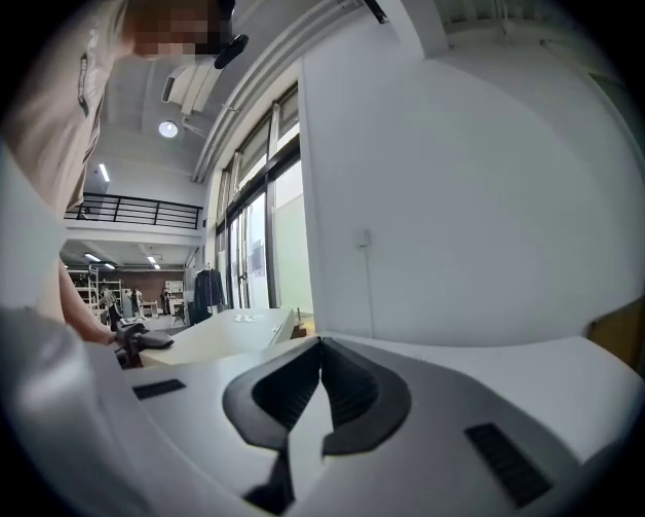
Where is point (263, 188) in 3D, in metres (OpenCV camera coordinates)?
(-0.839, -0.995, 2.020)

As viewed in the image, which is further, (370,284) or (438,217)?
(370,284)

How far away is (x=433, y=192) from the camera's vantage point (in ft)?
1.820

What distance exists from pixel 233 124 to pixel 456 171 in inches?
167.02

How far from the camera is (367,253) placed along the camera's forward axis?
29.55 inches

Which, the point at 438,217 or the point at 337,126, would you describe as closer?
the point at 438,217

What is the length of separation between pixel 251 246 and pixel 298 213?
1031mm

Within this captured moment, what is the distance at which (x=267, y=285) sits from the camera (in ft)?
5.799

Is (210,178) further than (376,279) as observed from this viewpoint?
Yes

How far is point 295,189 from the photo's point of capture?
1.652m

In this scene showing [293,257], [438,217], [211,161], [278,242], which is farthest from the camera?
[211,161]

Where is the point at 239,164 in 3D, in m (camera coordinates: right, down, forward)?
(-1.909, -2.163, 3.019)

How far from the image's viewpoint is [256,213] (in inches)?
83.42

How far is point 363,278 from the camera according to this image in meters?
0.758

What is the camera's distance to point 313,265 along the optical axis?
942 millimetres

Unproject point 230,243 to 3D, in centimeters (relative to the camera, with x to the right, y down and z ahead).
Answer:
(-178.9, -30.1, 275.6)

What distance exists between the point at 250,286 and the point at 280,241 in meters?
0.938

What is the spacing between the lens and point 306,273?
145.0 cm

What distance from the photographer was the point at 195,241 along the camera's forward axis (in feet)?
11.884

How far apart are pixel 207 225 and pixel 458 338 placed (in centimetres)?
444.1

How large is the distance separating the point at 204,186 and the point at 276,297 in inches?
185.76

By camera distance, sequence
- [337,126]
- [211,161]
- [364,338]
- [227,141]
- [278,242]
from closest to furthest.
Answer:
[364,338] → [337,126] → [278,242] → [227,141] → [211,161]

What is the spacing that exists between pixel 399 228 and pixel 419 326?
441 mm
